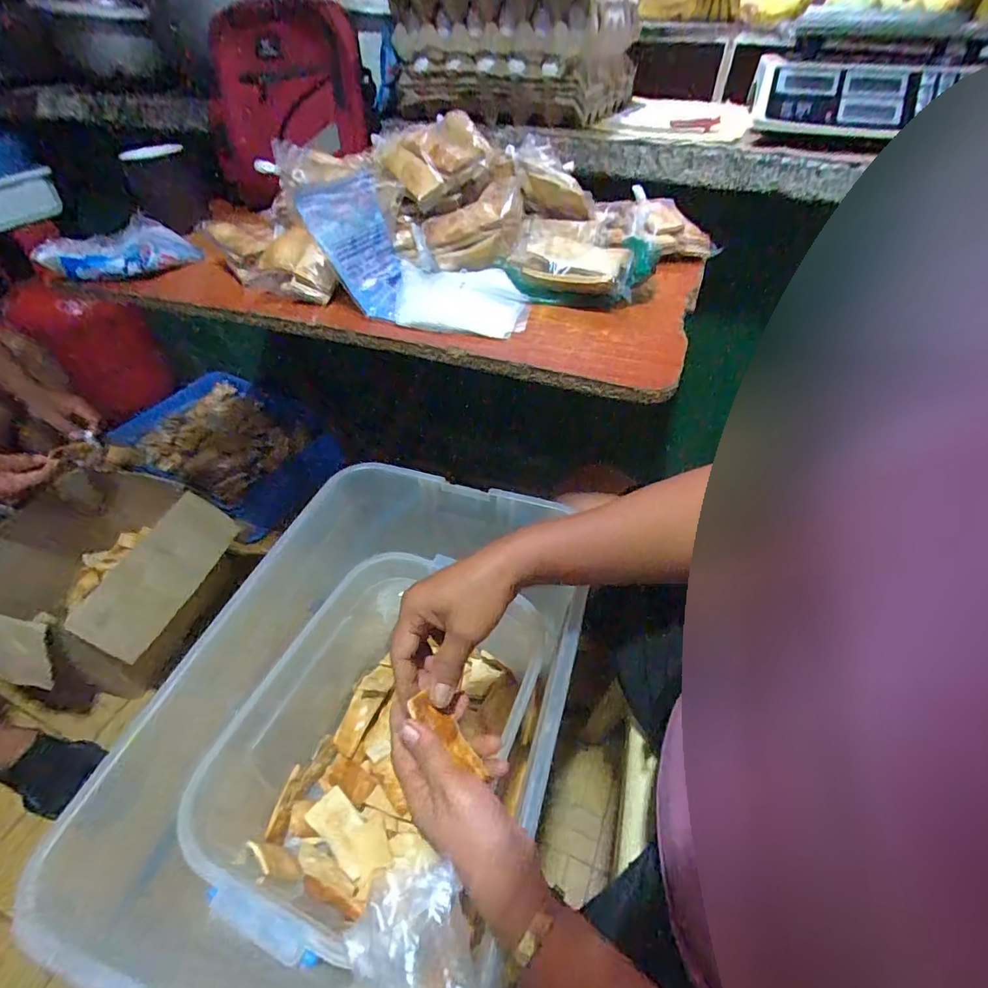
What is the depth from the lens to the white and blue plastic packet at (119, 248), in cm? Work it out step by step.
Edges: (31, 259), (202, 251)
Real size parallel to the image plane ≈ 20.4 cm
Size in the image = √((202 - 31)² + (259 - 251)²) = 171 px
Focal length ≈ 500 px
Distance = focal length × real size / size in the image = 500 × 20.4 / 171 = 59.6 cm
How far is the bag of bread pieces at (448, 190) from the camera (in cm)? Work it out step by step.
Edges: (437, 117), (479, 269)
Real size parallel to the image plane ≈ 17.6 cm
Size in the image = √((479 - 437)² + (269 - 117)²) = 158 px
Distance = focal length × real size / size in the image = 500 × 17.6 / 158 = 55.7 cm
